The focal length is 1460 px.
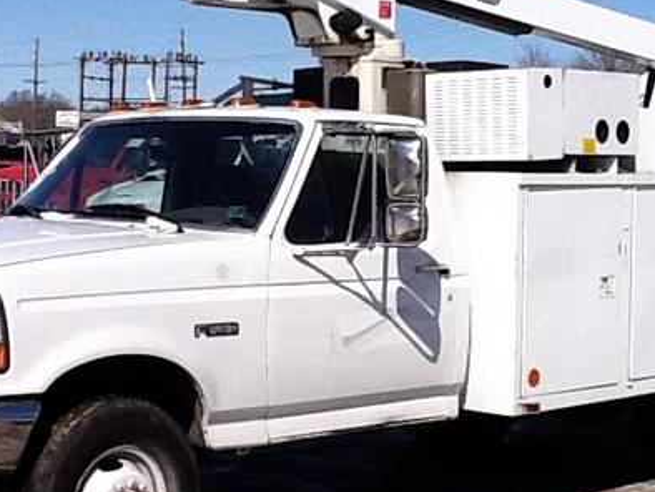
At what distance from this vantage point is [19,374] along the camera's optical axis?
562 cm

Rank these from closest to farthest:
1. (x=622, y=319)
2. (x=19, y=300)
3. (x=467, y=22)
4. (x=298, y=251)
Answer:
(x=19, y=300) < (x=298, y=251) < (x=622, y=319) < (x=467, y=22)

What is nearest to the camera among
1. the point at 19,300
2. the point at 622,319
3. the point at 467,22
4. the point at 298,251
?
the point at 19,300

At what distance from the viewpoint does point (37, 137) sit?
973 centimetres

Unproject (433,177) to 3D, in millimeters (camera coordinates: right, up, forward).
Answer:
(528, 346, 7342)

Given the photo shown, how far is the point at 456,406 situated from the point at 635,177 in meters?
1.67

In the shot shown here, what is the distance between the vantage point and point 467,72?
7.68 m

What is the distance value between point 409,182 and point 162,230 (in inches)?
45.0

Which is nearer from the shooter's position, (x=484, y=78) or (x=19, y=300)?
(x=19, y=300)

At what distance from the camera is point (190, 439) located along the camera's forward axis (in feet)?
21.0

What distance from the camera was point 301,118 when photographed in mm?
6938

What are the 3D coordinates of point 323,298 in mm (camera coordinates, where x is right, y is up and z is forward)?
(-19, -239, 6704)

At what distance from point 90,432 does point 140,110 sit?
2.48 m

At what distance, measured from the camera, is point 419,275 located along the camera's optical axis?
715 centimetres

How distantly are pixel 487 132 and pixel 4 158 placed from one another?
83.1 feet

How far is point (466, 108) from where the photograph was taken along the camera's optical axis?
24.7ft

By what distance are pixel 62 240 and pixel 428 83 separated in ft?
7.71

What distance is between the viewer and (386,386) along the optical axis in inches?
276

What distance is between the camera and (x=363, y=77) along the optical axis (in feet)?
26.3

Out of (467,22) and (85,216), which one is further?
(467,22)

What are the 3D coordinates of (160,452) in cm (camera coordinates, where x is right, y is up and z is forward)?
(-70, -86, 609)

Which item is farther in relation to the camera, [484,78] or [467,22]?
[467,22]

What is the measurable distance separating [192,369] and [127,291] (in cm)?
48
